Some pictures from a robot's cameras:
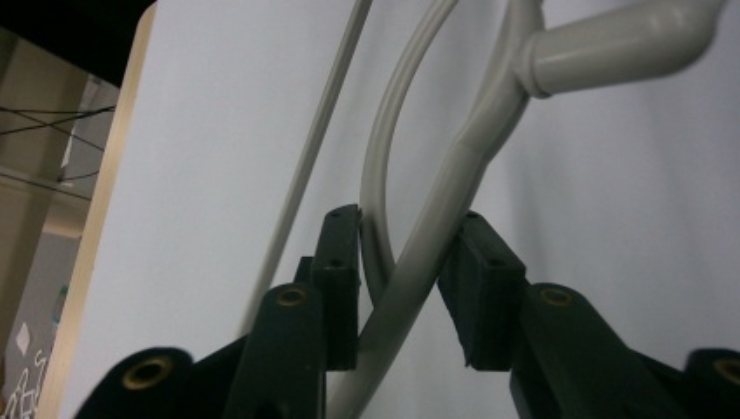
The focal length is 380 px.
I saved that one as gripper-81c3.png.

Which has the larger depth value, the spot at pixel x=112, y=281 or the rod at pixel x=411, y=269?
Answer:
the spot at pixel x=112, y=281
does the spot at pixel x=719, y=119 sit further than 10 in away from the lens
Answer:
no
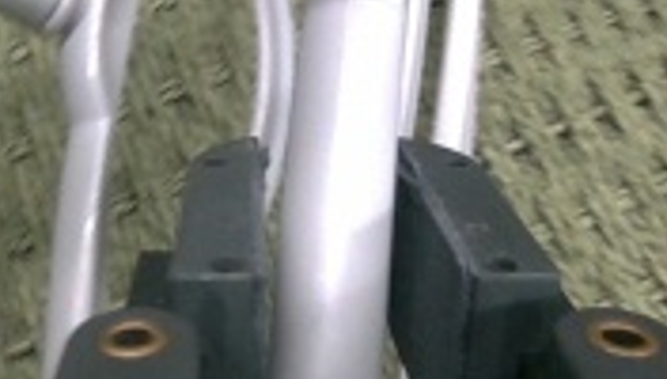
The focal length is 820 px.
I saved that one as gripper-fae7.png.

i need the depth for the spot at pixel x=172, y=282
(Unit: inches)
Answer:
3.0 in
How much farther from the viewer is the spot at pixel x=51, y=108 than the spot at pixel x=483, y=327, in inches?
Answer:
4.9 in
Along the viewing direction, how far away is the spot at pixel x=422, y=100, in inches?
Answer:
8.7 in
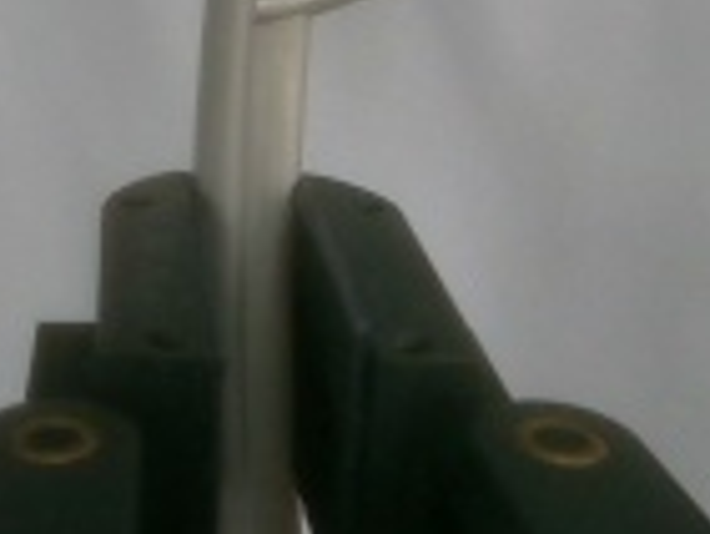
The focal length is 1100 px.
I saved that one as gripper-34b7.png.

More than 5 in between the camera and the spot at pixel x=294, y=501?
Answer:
no
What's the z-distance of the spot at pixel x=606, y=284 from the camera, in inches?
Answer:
7.7 in
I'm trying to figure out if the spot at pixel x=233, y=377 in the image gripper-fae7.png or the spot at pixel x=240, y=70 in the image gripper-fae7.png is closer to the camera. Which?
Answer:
the spot at pixel x=233, y=377 in the image gripper-fae7.png
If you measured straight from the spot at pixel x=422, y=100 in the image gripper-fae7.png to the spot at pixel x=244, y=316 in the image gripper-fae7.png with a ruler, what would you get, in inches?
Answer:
5.9 in
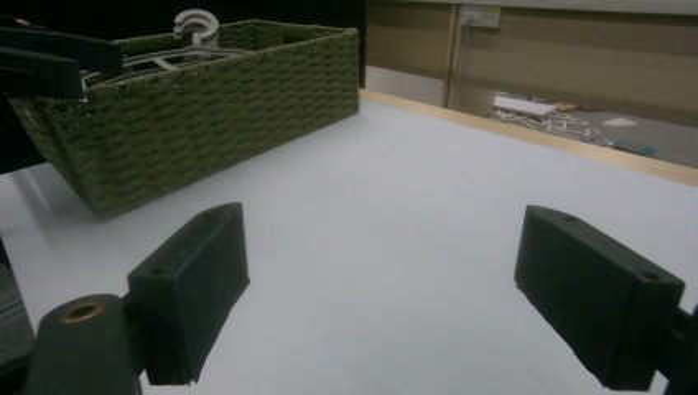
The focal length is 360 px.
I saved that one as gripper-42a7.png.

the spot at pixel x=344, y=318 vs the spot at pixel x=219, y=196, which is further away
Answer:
the spot at pixel x=219, y=196
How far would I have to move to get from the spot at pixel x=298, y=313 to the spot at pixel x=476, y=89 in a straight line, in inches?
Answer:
81.5 in
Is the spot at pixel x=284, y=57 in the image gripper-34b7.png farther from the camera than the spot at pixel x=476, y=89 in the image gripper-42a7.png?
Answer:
no
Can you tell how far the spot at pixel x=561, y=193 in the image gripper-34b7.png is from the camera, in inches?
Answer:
7.8 in
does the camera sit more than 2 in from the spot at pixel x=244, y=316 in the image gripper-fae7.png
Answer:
yes
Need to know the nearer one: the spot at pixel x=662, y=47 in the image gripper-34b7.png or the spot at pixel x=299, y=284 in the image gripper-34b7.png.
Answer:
the spot at pixel x=299, y=284 in the image gripper-34b7.png
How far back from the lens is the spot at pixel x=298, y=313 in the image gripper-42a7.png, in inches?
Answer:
9.7 in
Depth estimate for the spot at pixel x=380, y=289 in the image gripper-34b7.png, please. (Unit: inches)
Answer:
3.1 in
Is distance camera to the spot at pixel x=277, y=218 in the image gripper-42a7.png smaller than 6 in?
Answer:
no
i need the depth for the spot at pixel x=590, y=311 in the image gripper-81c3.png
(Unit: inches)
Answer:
2.6 in
